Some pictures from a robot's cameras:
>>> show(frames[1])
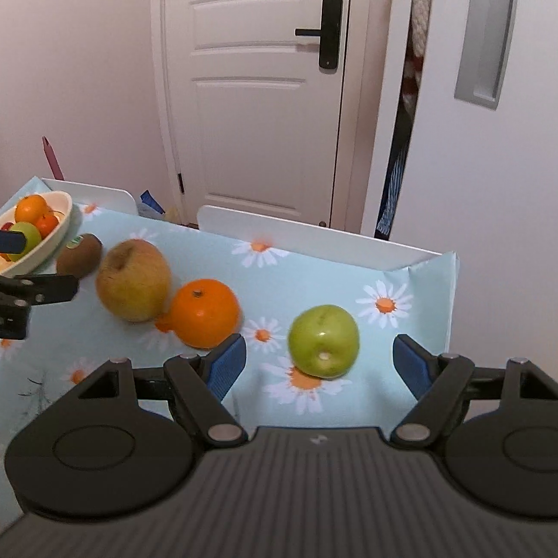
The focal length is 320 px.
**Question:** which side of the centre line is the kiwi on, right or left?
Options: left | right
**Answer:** left

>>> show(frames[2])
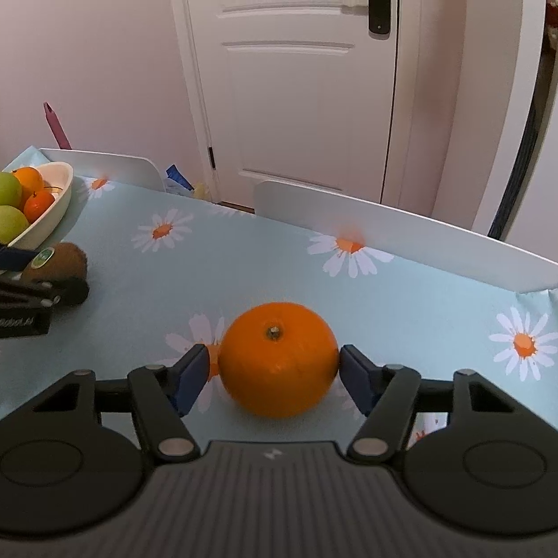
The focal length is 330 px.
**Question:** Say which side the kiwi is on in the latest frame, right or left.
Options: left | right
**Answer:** left

